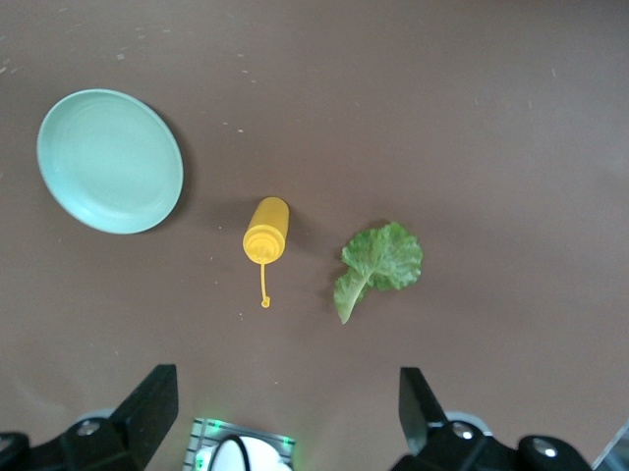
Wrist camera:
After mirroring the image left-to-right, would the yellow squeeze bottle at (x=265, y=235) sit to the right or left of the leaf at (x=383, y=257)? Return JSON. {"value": "right"}
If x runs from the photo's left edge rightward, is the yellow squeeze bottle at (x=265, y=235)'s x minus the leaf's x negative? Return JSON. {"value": "yes"}
